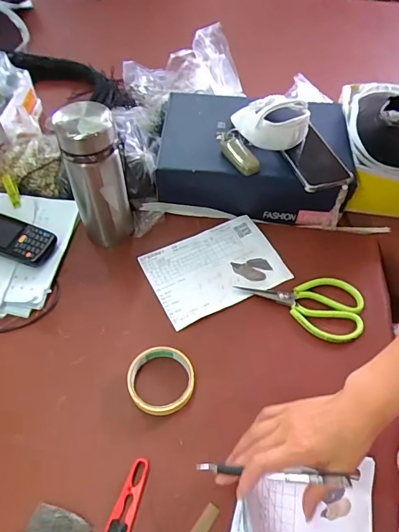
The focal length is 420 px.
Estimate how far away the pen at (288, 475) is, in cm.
44.0
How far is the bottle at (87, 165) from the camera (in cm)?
64.3
